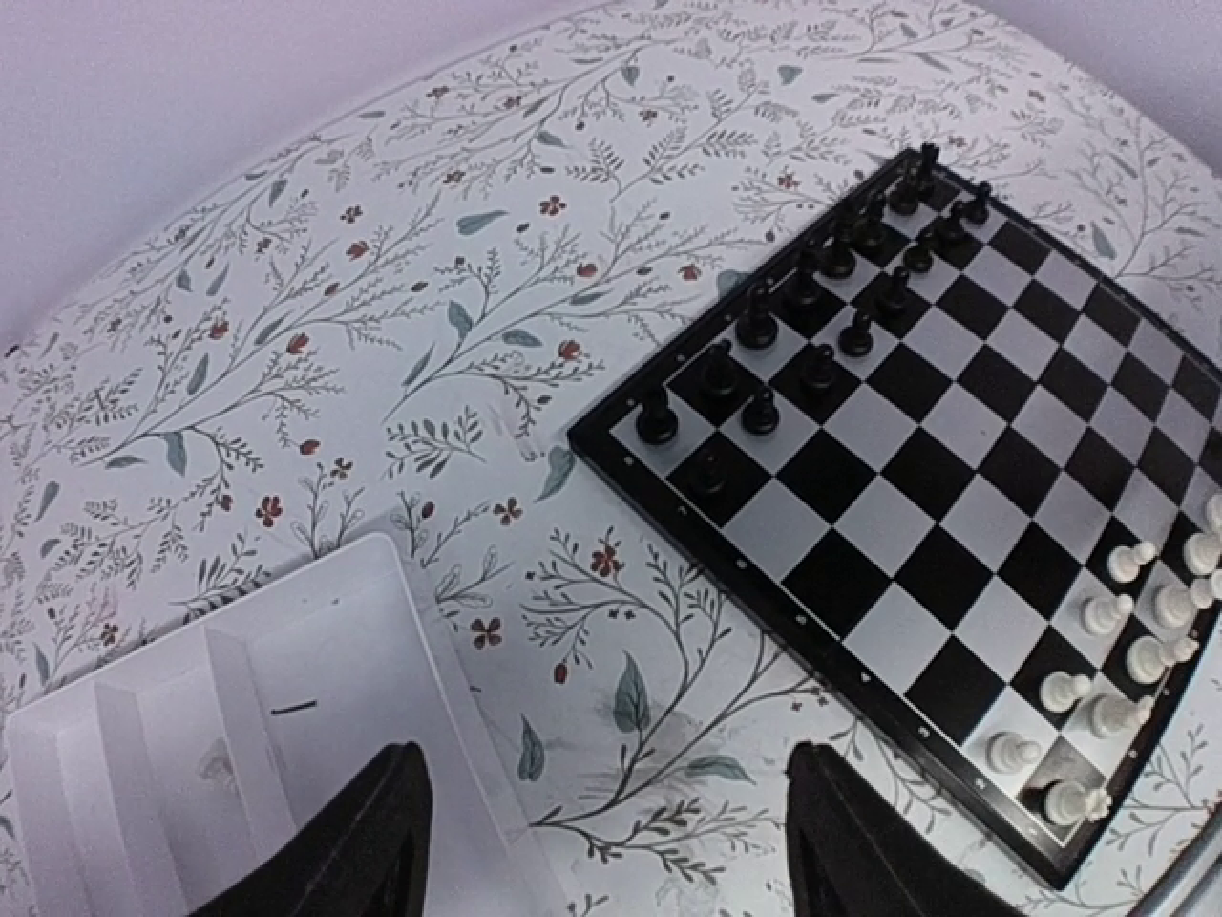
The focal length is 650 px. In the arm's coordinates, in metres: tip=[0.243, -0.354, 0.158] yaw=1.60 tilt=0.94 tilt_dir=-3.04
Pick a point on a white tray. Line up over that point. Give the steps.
White tray: at (163, 782)
Going straight down, the gripper lands at: (648, 773)
Offset right in the image ~ -0.233 m
Offset up in the image ~ -0.028 m
Image right, in the arm's axes = (cos(yaw), sin(yaw)) = (cos(1.60), sin(1.60)) = (-0.029, 1.000)
Image up, in the arm's axes = (-sin(yaw), cos(yaw)) = (-1.000, -0.029)
Move = offset right * image right + offset up * image up = -0.233 * (-0.029, 1.000) + (-0.028) * (-1.000, -0.029) = (0.035, -0.232) m
Goal = tip + move = (0.243, -0.354) + (0.035, -0.232) = (0.278, -0.586) m
Distance to move = sqrt(0.035**2 + (-0.232)**2) = 0.235 m
Lined up already (within 0.02 m)? 0.235 >= 0.02, so no
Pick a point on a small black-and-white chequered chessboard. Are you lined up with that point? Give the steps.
Small black-and-white chequered chessboard: at (919, 533)
Going straight down, the gripper lands at: (648, 773)
Offset right in the image ~ 0.112 m
Offset up in the image ~ 0.083 m
Image right, in the arm's axes = (cos(yaw), sin(yaw)) = (cos(1.60), sin(1.60)) = (-0.029, 1.000)
Image up, in the arm's axes = (-sin(yaw), cos(yaw)) = (-1.000, -0.029)
Move = offset right * image right + offset up * image up = 0.112 * (-0.029, 1.000) + 0.083 * (-1.000, -0.029) = (-0.086, 0.110) m
Goal = tip + move = (0.243, -0.354) + (-0.086, 0.110) = (0.157, -0.244) m
Distance to move = sqrt((-0.086)**2 + 0.110**2) = 0.140 m
Lined up (within 0.02 m)? 0.140 >= 0.02, so no
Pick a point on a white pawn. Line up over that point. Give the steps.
White pawn: at (1062, 688)
Going straight down, the gripper lands at: (648, 773)
Offset right in the image ~ 0.160 m
Offset up in the image ~ 0.011 m
Image right, in the arm's axes = (cos(yaw), sin(yaw)) = (cos(1.60), sin(1.60)) = (-0.029, 1.000)
Image up, in the arm's axes = (-sin(yaw), cos(yaw)) = (-1.000, -0.029)
Move = offset right * image right + offset up * image up = 0.160 * (-0.029, 1.000) + 0.011 * (-1.000, -0.029) = (-0.016, 0.160) m
Goal = tip + move = (0.243, -0.354) + (-0.016, 0.160) = (0.227, -0.194) m
Distance to move = sqrt((-0.016)**2 + 0.160**2) = 0.161 m
Lined up already (within 0.02 m)? 0.161 >= 0.02, so no
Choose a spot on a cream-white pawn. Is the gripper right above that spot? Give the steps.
Cream-white pawn: at (1012, 753)
Going straight down, the gripper lands at: (648, 773)
Offset right in the image ~ 0.136 m
Offset up in the image ~ -0.009 m, ignoring height (the point only appears above the landing spot because of the viewpoint)
Image right, in the arm's axes = (cos(yaw), sin(yaw)) = (cos(1.60), sin(1.60)) = (-0.029, 1.000)
Image up, in the arm's axes = (-sin(yaw), cos(yaw)) = (-1.000, -0.029)
Move = offset right * image right + offset up * image up = 0.136 * (-0.029, 1.000) + (-0.009) * (-1.000, -0.029) = (0.005, 0.136) m
Goal = tip + move = (0.243, -0.354) + (0.005, 0.136) = (0.248, -0.218) m
Distance to move = sqrt(0.005**2 + 0.136**2) = 0.136 m
Lined up (within 0.02 m)? 0.136 >= 0.02, so no
